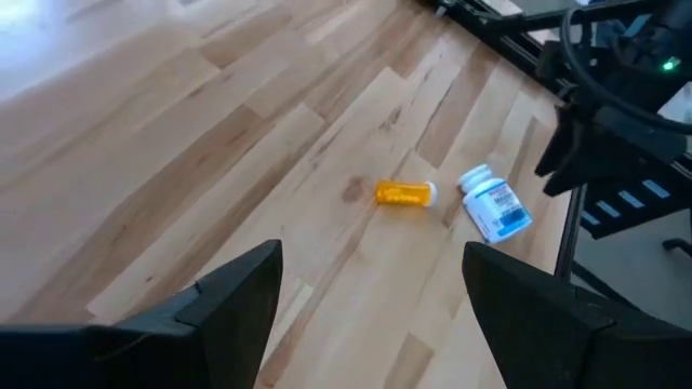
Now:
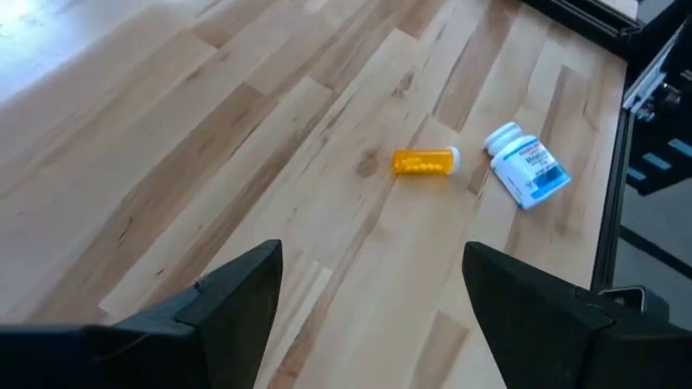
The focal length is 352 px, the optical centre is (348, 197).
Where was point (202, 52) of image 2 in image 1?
[206, 71]
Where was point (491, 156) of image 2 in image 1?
[464, 193]
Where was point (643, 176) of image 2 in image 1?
[596, 221]
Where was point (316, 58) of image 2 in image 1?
[312, 88]
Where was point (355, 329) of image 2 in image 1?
[331, 345]
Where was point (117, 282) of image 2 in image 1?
[106, 286]
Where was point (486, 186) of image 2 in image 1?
[457, 221]
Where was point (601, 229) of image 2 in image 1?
[557, 264]
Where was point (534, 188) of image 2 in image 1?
[500, 226]
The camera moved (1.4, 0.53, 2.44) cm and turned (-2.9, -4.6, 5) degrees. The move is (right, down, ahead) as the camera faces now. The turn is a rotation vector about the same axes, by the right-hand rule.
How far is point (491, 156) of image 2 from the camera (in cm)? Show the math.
Same point in image 1: (464, 193)
Lens distortion: small
Without the rotation = (464, 193) rotated by (2.9, 4.6, -5) degrees = (495, 163)
Shift in y = 163 - 156 = 7 px, too small to triangulate
Depth: about 38.4 cm
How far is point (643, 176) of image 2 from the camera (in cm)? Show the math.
Same point in image 1: (596, 221)
Lens distortion: small
Without the rotation = (596, 221) rotated by (2.9, 4.6, -5) degrees = (641, 180)
Shift in y = 180 - 176 = 4 px, too small to triangulate
Depth: about 63.1 cm
